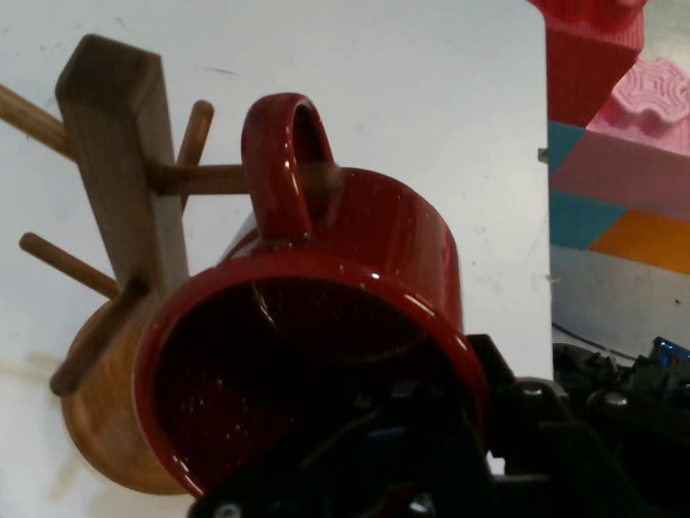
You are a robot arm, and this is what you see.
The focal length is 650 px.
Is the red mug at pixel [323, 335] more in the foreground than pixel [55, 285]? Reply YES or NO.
YES
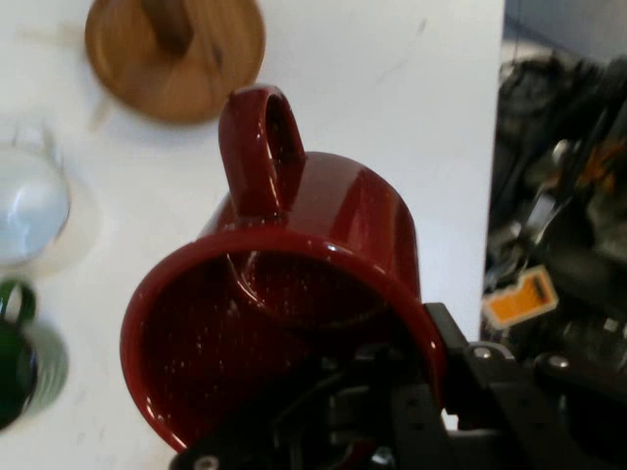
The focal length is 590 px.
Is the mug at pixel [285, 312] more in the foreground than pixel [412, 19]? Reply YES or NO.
YES
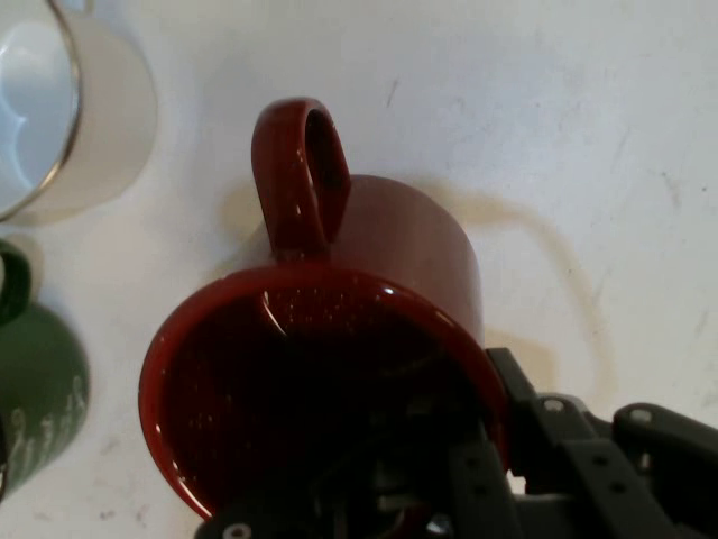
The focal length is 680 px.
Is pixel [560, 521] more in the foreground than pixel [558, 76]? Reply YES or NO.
YES
